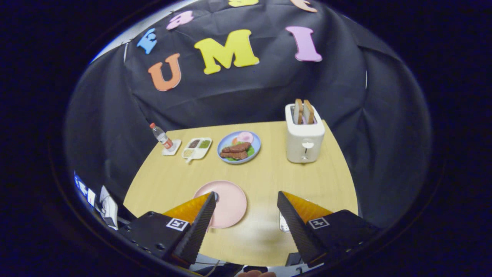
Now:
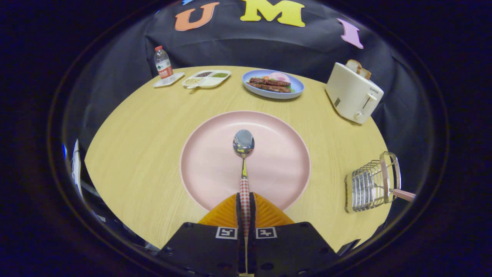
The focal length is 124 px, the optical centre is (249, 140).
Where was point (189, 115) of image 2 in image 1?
[192, 182]
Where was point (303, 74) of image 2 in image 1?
[271, 117]
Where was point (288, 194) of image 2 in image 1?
[238, 221]
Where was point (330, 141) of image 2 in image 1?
[274, 189]
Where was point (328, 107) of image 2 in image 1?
[282, 154]
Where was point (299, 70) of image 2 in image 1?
[268, 112]
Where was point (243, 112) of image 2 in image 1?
[216, 182]
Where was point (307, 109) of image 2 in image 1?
[262, 165]
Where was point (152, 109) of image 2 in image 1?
[168, 176]
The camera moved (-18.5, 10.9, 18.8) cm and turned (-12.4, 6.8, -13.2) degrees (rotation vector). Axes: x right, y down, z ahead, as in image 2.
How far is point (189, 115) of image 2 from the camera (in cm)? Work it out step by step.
Match in image 1: (192, 182)
Lens distortion: too large to triangulate
Estimated depth ≈ 26.4 cm
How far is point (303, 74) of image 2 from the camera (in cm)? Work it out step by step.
Match in image 1: (271, 117)
Lens distortion: too large to triangulate
Estimated depth ≈ 54.6 cm
